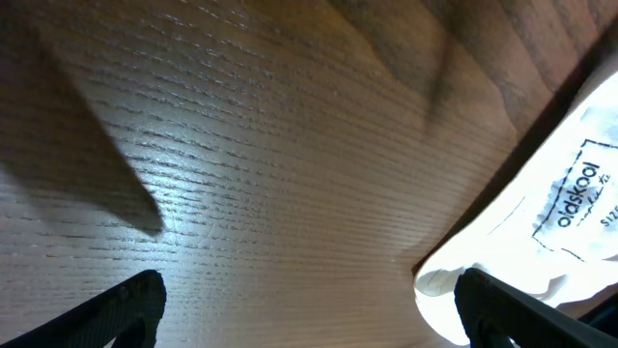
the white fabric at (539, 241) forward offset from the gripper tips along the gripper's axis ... 6.0cm.
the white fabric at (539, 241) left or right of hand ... Right.
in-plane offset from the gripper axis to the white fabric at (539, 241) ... Right 12.0cm; down 3.1cm.
